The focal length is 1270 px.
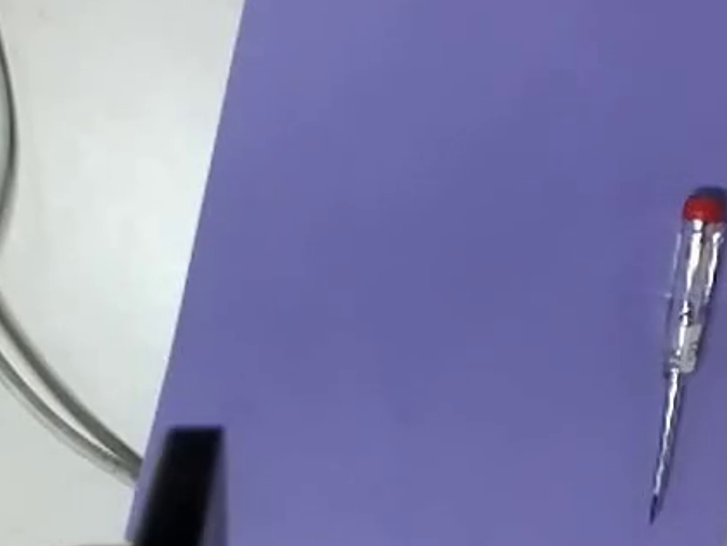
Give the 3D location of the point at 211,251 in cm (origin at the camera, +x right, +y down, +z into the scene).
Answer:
(-6.8, -0.9, 56.5)

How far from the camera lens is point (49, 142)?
0.572 m

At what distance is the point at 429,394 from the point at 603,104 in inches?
5.67

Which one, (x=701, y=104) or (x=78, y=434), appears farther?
(x=78, y=434)

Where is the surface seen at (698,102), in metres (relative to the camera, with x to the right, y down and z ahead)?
(0.132, -0.067, 0.507)

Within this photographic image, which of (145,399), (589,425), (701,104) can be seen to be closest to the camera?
(701,104)

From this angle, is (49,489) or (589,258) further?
(49,489)

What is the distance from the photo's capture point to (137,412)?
58.7cm

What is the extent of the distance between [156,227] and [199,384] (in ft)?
0.244

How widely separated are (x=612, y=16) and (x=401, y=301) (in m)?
0.146

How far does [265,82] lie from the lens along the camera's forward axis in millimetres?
544

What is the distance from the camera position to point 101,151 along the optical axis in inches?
22.31

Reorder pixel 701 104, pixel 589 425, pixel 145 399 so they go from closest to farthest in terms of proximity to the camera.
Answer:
pixel 701 104 → pixel 589 425 → pixel 145 399

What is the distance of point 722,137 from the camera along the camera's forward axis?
0.507 metres

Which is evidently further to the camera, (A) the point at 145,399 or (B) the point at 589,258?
(A) the point at 145,399

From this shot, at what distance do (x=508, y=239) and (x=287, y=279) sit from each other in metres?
0.099

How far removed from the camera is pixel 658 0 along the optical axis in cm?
50.3

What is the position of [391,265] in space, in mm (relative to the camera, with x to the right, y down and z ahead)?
(12, -3, 547)

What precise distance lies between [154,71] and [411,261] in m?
0.139

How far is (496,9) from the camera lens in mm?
517

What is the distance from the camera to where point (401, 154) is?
0.537 meters

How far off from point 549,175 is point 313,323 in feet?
0.401

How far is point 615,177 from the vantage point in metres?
0.519
